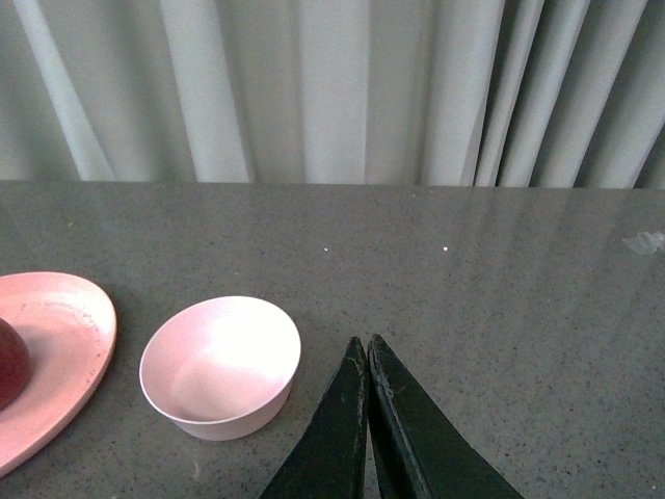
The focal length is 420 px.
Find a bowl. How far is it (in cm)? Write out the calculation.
Location: (218, 366)
Endpoints: (180, 426), (264, 301)
Size in pixels = √((264 - 180)² + (426 - 301)²) = 151 px
Real size ≈ 11.9 cm
Distance from the camera = focal length × real size / size in pixels = 420 × 11.9 / 151 = 33.1 cm
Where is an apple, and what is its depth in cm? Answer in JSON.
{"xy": [15, 356], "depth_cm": 32.4}
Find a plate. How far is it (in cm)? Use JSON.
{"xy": [63, 316], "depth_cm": 39.7}
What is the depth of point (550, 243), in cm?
51.4
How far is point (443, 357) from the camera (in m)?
0.364
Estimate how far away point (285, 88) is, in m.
0.573
